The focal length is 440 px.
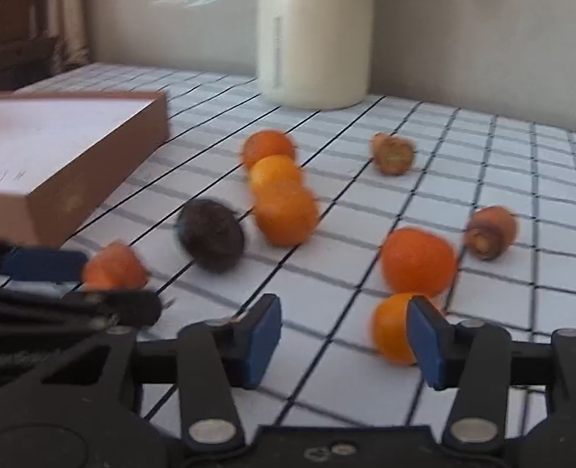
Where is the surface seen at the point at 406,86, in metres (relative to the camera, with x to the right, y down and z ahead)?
(0.152, -0.192, 0.542)

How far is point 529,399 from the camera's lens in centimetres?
15.9

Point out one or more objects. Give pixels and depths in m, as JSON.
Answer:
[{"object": "small orange", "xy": [392, 336], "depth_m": 0.179}]

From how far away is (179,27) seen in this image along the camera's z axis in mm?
670

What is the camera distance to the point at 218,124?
0.449 m

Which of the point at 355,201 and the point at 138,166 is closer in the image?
the point at 355,201

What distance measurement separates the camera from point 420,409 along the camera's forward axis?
0.547 ft

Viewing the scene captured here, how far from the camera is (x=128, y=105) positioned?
41.3cm

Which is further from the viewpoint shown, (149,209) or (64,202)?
(149,209)

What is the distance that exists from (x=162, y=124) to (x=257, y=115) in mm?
116

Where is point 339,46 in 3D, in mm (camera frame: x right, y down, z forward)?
(52, -199, 442)

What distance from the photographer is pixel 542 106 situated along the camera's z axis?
0.467 m

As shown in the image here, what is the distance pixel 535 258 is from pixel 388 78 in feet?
1.233

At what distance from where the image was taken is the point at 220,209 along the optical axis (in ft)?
0.806

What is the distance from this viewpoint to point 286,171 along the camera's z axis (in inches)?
11.52

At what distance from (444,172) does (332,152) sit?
3.90 inches

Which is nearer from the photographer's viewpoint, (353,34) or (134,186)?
(134,186)

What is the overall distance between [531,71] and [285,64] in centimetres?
29.7
